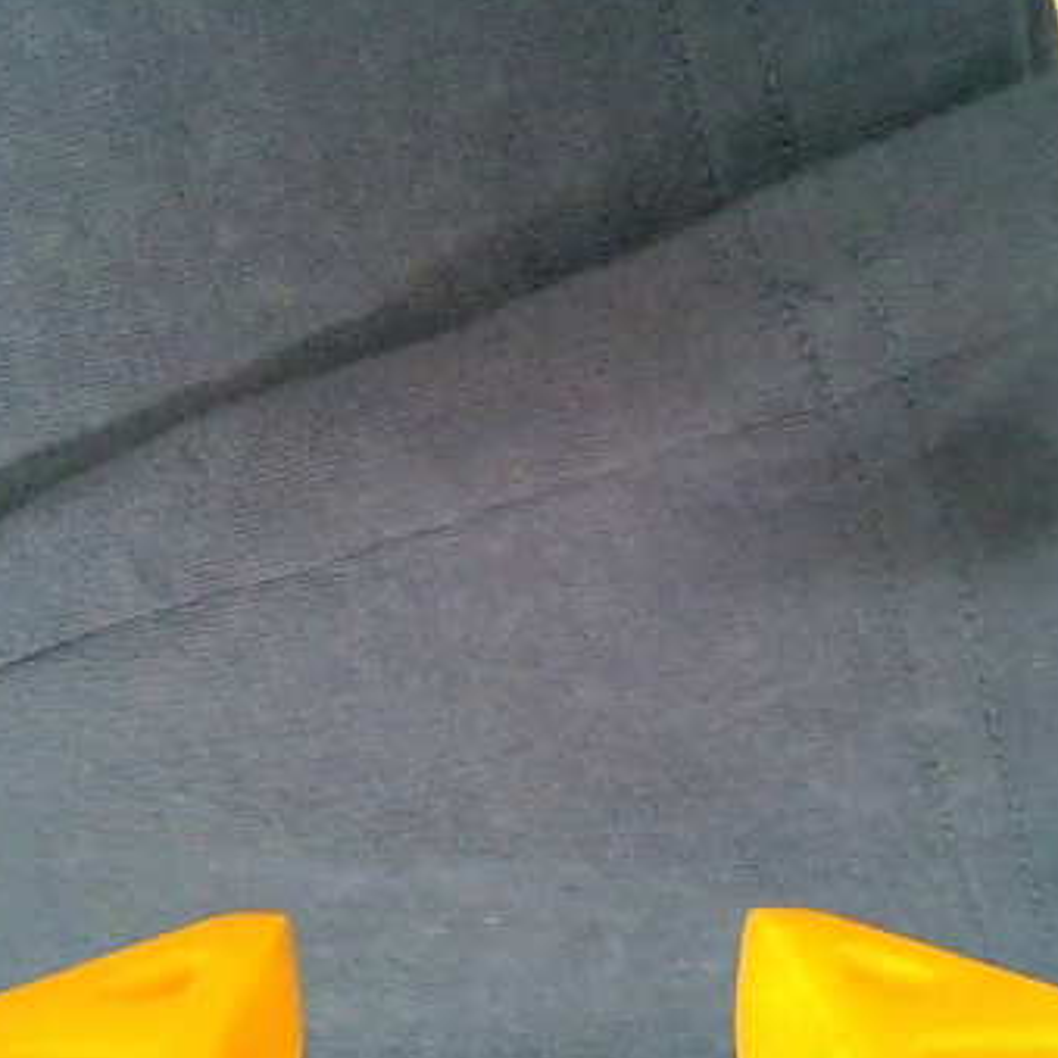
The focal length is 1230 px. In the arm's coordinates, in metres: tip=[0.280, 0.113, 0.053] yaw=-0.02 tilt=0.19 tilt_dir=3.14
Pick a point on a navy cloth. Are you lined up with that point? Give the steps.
Navy cloth: at (366, 351)
Spot straight below the gripper: (584, 669)
Error right in the image ≈ -0.022 m
Error up in the image ≈ 0.035 m
Image right, in the arm's axes = (cos(yaw), sin(yaw)) = (cos(-0.02), sin(-0.02)) = (1.000, -0.020)
Image up, in the arm's axes = (-sin(yaw), cos(yaw)) = (0.020, 1.000)
Move = error right * image right + error up * image up = -0.022 * (1.000, -0.020) + 0.035 * (0.020, 1.000) = (-0.021, 0.035) m
Goal = tip + move = (0.280, 0.113) + (-0.021, 0.035) = (0.259, 0.148) m
Length of the move = sqrt((-0.021)^2 + 0.035^2) = 0.041 m
Lined up (within 0.02 m)? 0.041 >= 0.02, so no
